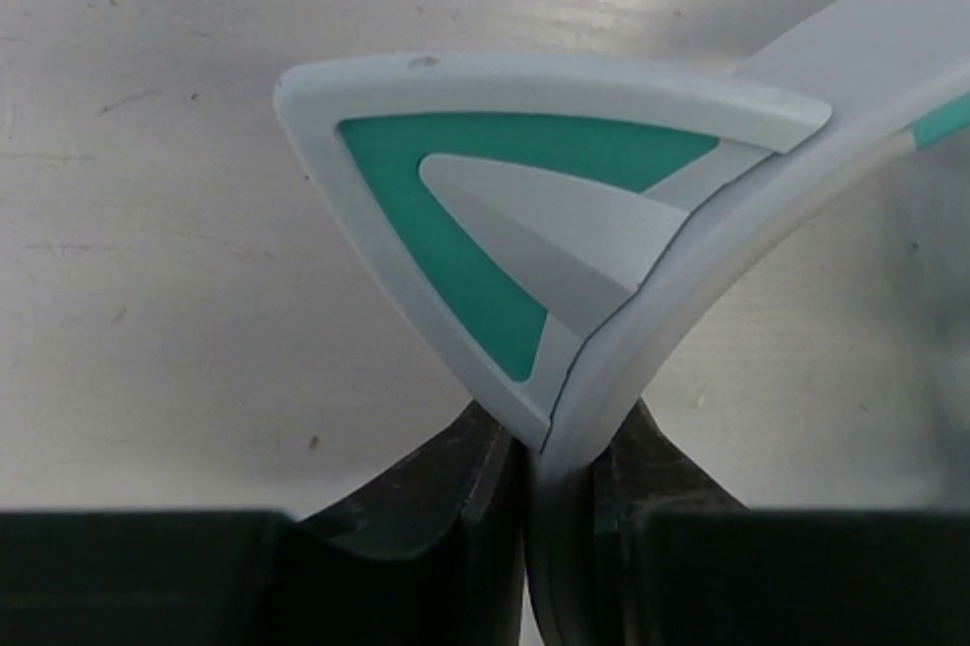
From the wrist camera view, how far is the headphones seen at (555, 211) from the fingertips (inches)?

approx. 2.7 in

